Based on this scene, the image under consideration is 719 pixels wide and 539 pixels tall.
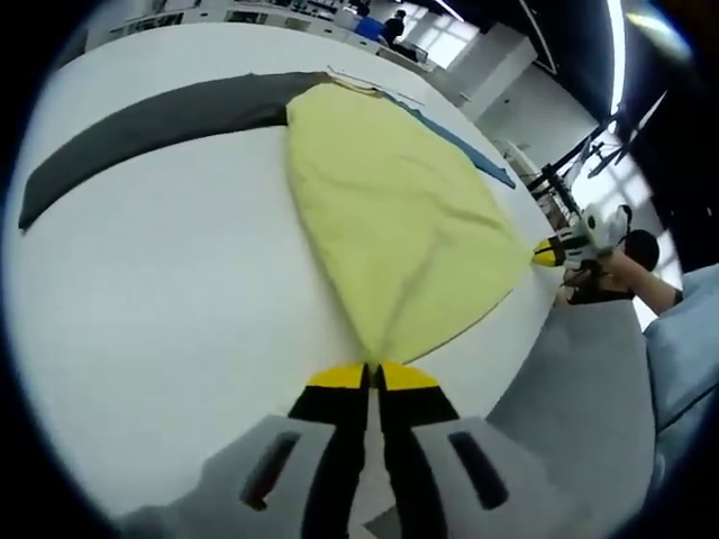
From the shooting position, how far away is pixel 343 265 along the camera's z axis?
0.489 feet

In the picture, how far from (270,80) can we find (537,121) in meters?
5.258

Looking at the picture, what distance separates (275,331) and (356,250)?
76 millimetres

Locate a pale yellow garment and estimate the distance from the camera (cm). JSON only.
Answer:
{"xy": [388, 213], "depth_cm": 19.5}

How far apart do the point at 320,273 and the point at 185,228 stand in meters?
0.089

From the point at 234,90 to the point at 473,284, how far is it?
0.345m

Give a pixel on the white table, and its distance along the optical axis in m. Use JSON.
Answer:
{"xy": [169, 291], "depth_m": 0.088}

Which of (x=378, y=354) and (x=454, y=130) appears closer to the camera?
(x=378, y=354)

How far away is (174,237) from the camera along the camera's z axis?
0.100 m

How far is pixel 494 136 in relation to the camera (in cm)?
401.3

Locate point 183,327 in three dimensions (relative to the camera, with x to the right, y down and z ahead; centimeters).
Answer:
(-9.1, 3.1, 8.5)

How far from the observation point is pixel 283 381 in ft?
0.328

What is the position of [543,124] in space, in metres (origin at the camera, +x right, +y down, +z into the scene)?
(3.431, -2.771, 3.123)

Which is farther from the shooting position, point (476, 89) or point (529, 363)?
point (476, 89)

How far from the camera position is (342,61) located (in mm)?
444

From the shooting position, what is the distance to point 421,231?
20.6cm

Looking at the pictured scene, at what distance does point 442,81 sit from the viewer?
218.3cm

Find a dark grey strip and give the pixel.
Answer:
(146, 128)

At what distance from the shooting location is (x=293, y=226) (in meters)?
0.146

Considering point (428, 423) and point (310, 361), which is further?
point (310, 361)
